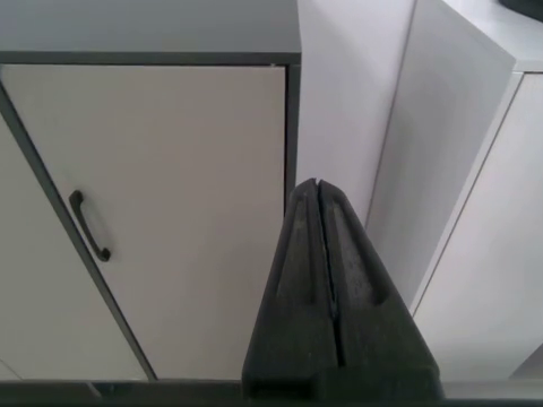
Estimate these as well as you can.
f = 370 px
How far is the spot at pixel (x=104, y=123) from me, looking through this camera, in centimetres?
36.7
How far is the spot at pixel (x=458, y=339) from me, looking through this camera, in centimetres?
65.8
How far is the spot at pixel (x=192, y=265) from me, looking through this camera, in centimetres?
50.8
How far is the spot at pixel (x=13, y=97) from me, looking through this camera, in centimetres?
35.6
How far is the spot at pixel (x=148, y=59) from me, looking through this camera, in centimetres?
32.1
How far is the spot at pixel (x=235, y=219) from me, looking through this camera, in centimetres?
44.3
